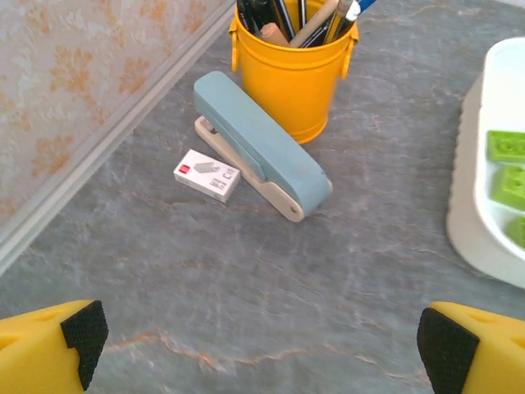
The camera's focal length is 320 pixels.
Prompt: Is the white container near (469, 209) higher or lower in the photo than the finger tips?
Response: higher

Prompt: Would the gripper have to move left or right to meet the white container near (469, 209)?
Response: right

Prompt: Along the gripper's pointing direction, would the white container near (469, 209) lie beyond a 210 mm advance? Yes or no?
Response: no

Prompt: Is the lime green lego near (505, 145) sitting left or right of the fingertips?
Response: right

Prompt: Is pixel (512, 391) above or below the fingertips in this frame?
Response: below

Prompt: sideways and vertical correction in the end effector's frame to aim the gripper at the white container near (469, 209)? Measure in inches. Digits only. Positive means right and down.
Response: [6.1, 1.6]

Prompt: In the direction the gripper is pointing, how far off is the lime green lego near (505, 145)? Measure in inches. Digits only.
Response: 9.6

